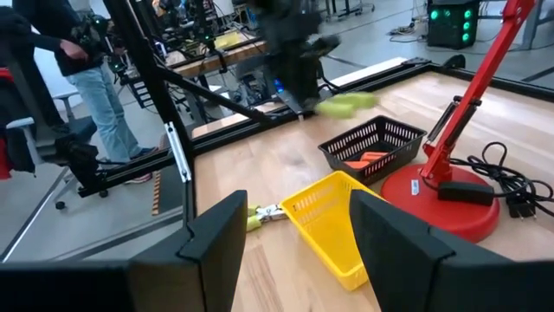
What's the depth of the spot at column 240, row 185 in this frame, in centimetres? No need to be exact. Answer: 57 cm
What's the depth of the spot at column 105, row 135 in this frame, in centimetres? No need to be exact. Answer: 233 cm
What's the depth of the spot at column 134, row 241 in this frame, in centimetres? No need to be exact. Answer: 177 cm
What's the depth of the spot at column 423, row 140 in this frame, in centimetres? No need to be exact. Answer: 53 cm
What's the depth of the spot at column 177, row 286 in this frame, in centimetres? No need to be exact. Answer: 5 cm
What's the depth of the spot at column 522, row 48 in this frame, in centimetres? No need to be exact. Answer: 276 cm
